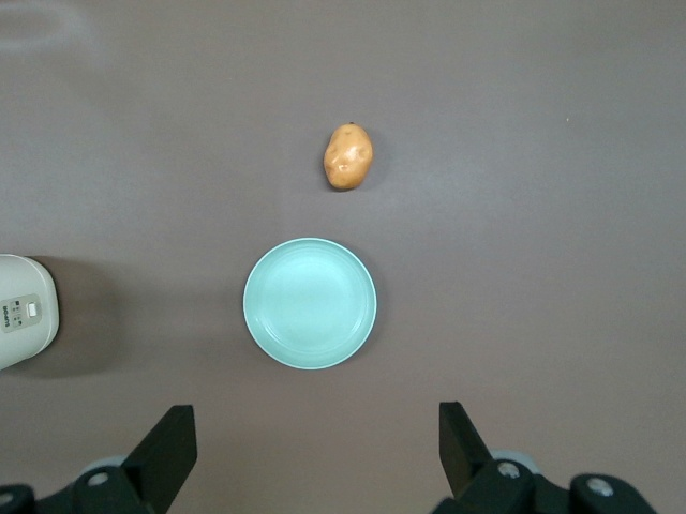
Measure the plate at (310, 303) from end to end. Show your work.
True size ≈ 19.8 cm
Edge pixels: (243, 304), (376, 304)
Size in pixels = 376 − 243 = 133 px
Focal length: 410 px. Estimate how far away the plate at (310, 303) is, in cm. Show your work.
Distance from the camera = focal length × true size / size in pixels = 410 × 19.8 / 133 = 61.0 cm
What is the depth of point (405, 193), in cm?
62.6
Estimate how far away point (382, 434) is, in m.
0.654
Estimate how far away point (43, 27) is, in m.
0.613
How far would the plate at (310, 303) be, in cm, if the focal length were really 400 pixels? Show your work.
Distance from the camera = focal length × true size / size in pixels = 400 × 19.8 / 133 = 59.5 cm
